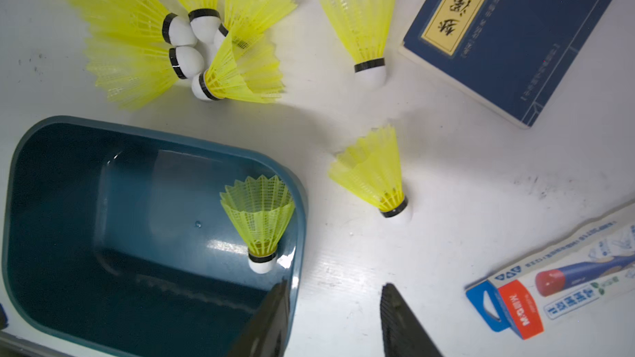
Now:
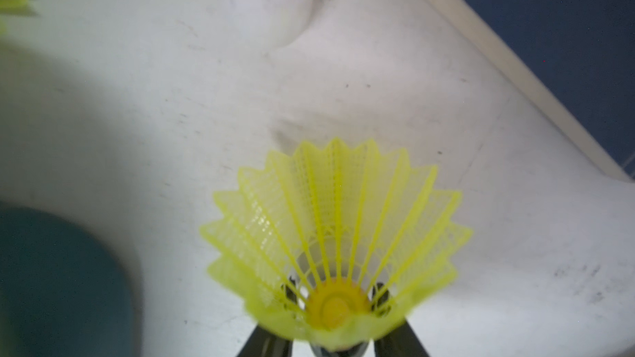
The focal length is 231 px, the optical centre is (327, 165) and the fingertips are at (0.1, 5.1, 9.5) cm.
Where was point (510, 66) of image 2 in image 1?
[464, 89]
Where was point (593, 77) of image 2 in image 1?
[497, 88]
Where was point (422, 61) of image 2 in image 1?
[428, 91]
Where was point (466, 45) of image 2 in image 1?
[444, 83]
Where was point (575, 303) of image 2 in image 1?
[531, 199]
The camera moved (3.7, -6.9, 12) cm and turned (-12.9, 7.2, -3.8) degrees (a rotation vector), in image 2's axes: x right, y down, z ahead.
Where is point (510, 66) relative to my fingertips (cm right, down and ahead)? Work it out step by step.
Match in image 1: (464, 89)
Lens distortion: small
With the camera's turn undone = (464, 89) rotated by (12.9, -7.2, 3.8) degrees = (445, 42)
Parallax in x = 445 - 510 = -65 px
Pixels from centre = 445 - 327 = 118 px
Depth = (focal length × move right - pixels from centre × move ahead) / parallax = (231 × 3.7 - 118 × 12) / (-65) = (854.7 - 1416) / (-65) = -561.3 / (-65) = 8.6 cm
Right of the camera ≈ 6.8 cm
Down from the camera ≈ -3.5 cm
Offset = (right, down, depth) - fingertips = (6.8, -3.5, 8.6) - (0.1, 5.1, 9.5) = (6.7, -8.6, -0.9) cm
Between the fingers? no
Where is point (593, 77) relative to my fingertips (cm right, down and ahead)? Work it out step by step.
Match in image 1: (497, 88)
Lens distortion: small
With the camera's turn undone = (497, 88) rotated by (12.9, -7.2, 3.8) degrees = (476, 45)
Parallax in x = 476 - 593 = -117 px
Pixels from centre = 476 - 327 = 149 px
Depth = (focal length × move right - pixels from centre × move ahead) / parallax = (231 × 3.7 - 149 × 12) / (-117) = (854.7 - 1788) / (-117) = -933.3 / (-117) = 8.0 cm
Right of the camera ≈ 9.2 cm
Down from the camera ≈ -2.8 cm
Offset = (right, down, depth) - fingertips = (9.2, -2.8, 8.0) - (0.1, 5.1, 9.5) = (9.1, -7.9, -1.5) cm
Between the fingers? no
